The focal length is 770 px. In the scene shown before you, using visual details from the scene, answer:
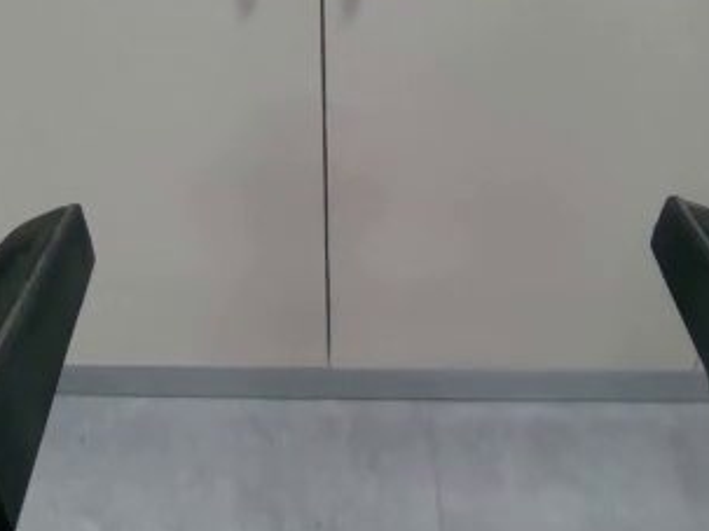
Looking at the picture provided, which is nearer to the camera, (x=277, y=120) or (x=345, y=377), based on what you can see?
(x=277, y=120)

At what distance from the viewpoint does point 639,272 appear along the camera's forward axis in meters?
0.79

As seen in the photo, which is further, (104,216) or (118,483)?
(118,483)

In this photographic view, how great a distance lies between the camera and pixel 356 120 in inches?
26.80

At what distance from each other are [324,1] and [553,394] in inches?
23.72

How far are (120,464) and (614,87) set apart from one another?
0.70 metres

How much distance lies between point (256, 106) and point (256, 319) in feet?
0.87

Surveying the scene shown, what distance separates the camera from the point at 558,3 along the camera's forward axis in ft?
2.02

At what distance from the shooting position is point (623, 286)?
807 millimetres

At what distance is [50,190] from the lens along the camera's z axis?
2.383 feet

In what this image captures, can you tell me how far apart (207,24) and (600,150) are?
36.7 centimetres

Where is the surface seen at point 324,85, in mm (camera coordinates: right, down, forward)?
(-27, -156, 660)

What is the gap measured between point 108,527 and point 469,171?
1.874 feet

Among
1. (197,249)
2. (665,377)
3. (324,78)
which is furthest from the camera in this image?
(665,377)

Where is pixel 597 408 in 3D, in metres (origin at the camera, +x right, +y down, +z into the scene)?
(0.310, 0.183, 0.988)

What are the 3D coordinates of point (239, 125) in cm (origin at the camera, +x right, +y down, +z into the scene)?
(-10.4, -12.7, 68.4)

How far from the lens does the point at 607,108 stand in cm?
67.4

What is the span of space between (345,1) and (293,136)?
0.13m

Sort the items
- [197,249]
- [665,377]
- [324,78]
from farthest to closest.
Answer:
[665,377]
[197,249]
[324,78]

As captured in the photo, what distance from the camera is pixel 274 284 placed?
0.81m

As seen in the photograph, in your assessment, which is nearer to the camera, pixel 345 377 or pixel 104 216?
pixel 104 216

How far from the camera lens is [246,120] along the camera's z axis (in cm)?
68.0

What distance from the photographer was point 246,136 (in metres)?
0.69
